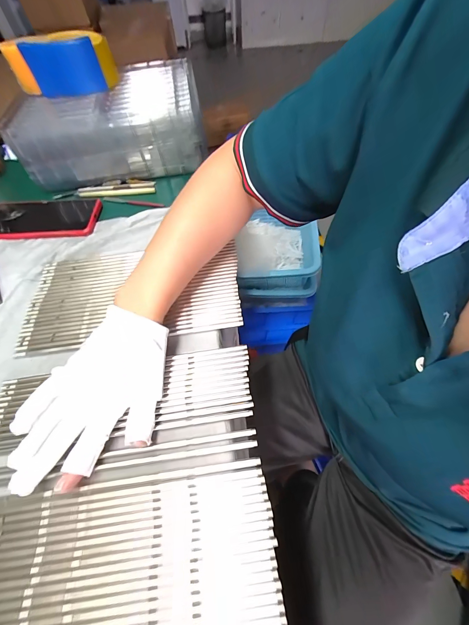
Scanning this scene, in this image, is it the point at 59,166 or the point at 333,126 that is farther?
the point at 59,166

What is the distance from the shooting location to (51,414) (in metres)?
0.257

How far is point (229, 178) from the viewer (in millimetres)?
294

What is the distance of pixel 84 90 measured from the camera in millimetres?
456

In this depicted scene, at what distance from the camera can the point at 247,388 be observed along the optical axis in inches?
10.72

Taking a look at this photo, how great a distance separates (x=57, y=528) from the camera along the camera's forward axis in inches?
8.61

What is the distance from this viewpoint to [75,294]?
0.352 metres

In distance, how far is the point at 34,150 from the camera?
0.427 metres

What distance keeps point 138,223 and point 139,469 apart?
31.9 centimetres

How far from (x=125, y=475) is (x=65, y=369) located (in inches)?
4.59

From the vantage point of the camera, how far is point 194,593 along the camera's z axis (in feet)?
0.627

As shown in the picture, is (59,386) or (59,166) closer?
(59,386)

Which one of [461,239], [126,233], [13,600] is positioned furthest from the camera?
[126,233]

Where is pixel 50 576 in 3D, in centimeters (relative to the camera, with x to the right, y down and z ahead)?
(-13.6, 19.6, 20.2)

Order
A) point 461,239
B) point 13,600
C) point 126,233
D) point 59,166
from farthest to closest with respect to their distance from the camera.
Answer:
point 59,166
point 126,233
point 13,600
point 461,239

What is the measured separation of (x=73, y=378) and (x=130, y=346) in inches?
2.53

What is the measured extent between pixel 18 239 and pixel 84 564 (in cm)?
40.9

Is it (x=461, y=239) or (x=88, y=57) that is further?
(x=88, y=57)

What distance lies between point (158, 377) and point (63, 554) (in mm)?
148

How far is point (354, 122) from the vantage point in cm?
19.9

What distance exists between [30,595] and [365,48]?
0.437 meters

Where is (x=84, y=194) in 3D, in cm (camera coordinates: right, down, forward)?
(-23.7, -18.5, 46.2)

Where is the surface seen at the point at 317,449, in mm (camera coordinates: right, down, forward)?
(127, 209, 411)
